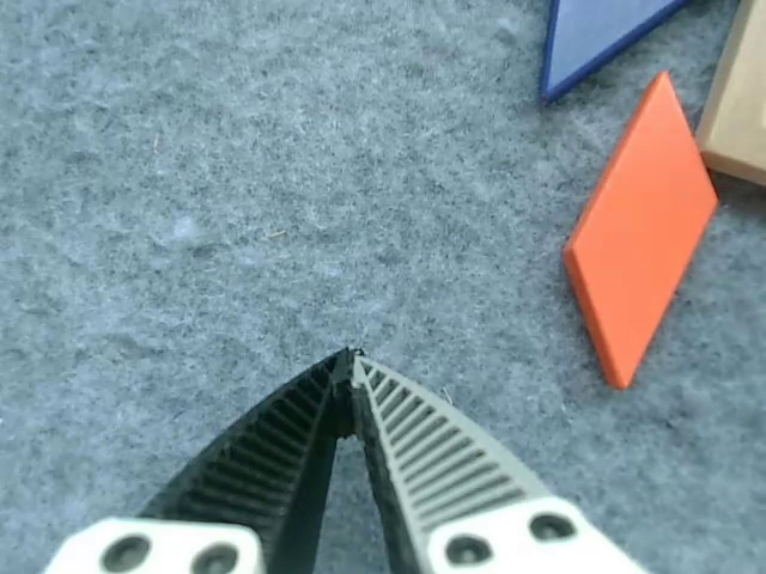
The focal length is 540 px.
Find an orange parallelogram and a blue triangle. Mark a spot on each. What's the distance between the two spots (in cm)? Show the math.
Orange parallelogram: at (637, 233), depth ≈ 12.4 cm
Blue triangle: at (589, 30), depth ≈ 12.8 cm
Gap in the image plane ≈ 4.9 cm
Depth gap = 12.8 - 12.4 = 0.4 cm
Distance = √(gap in the image plane² + depth gap²) = √(4.9² + 0.4²) = 4.9 cm
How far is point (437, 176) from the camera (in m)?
0.137
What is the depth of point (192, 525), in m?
0.073
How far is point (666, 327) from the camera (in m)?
0.130
